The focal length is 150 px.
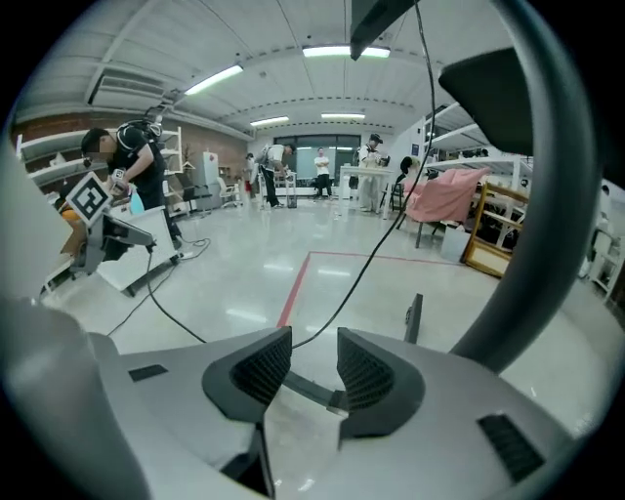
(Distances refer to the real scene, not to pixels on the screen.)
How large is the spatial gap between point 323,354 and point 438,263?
1.11 meters

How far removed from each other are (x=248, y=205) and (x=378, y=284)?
399.1 centimetres

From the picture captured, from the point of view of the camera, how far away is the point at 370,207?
287.4 cm

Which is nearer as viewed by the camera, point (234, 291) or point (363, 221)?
point (234, 291)

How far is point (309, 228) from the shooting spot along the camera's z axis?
166.8 cm

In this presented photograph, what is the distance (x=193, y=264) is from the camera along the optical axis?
0.89 metres

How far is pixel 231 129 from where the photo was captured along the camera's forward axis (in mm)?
3591

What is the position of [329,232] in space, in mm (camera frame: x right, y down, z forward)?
(178, -234, 1508)

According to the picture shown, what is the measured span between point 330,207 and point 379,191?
1.12 meters

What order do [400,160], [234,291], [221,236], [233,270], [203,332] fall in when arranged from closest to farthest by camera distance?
[203,332], [234,291], [233,270], [221,236], [400,160]

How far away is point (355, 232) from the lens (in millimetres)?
1536

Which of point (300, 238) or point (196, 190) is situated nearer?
point (300, 238)

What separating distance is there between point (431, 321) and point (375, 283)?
0.33m

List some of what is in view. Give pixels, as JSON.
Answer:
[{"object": "cable", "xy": [375, 249]}]

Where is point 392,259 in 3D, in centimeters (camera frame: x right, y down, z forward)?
(57.6, 2.7, 99.1)

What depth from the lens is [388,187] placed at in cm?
203.6

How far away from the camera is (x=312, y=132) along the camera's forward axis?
4113 millimetres

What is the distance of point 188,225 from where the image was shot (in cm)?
202.3
